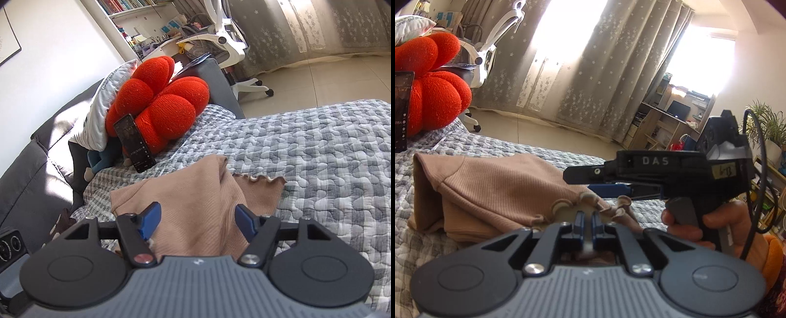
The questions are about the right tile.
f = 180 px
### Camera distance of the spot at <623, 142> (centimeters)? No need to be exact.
From the lens, the spot at <623, 142> is about 254cm away.

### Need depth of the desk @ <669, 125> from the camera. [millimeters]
The desk @ <669, 125> sits 2197mm from the camera.

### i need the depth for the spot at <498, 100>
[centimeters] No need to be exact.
The spot at <498, 100> has a depth from the camera of 170cm.

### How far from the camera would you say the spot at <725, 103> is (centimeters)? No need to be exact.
The z-distance from the camera to the spot at <725, 103> is 148cm.

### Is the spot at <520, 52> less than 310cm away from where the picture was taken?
yes

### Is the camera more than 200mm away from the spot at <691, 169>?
no

